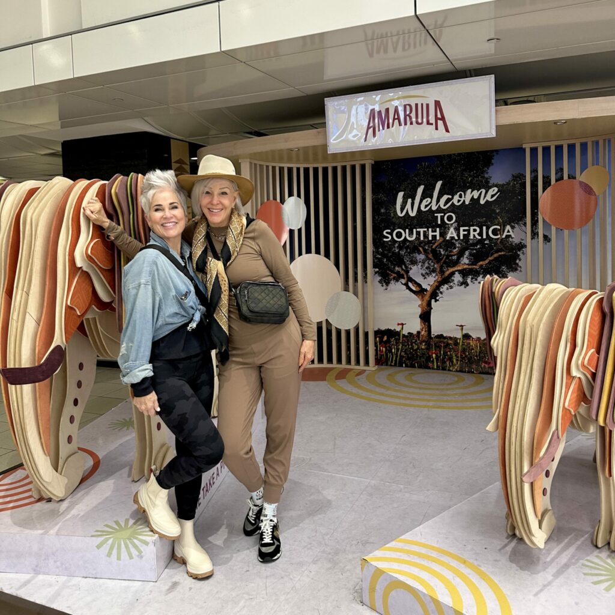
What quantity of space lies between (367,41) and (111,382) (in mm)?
4345

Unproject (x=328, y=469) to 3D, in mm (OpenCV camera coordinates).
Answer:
(128, 971, 3529)

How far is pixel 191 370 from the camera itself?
228 centimetres

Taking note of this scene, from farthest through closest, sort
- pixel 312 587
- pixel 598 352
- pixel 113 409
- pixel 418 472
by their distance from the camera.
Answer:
pixel 113 409 > pixel 418 472 > pixel 312 587 > pixel 598 352

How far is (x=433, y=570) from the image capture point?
2.10m

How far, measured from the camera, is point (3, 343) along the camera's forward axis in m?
2.51

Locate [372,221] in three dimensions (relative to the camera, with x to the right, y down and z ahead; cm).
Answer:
(65, -87, 596)

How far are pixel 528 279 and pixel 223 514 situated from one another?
11.4ft

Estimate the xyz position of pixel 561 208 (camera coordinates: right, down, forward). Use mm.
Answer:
(2130, -827, 4926)

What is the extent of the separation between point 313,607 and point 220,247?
1.45 metres

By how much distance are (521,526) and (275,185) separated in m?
4.43

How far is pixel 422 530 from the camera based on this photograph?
7.80ft

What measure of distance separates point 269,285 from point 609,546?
165cm

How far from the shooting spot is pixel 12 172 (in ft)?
30.1

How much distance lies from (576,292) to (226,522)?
74.7 inches

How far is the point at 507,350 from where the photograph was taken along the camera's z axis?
7.13 ft

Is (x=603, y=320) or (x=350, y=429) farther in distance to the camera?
(x=350, y=429)

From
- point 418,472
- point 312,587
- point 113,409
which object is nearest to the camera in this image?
point 312,587

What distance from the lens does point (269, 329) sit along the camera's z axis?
2.48 metres

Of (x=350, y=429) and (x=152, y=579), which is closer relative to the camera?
(x=152, y=579)

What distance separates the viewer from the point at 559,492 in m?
2.69

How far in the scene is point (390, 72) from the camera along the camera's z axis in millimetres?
4359

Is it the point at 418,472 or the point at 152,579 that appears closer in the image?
the point at 152,579
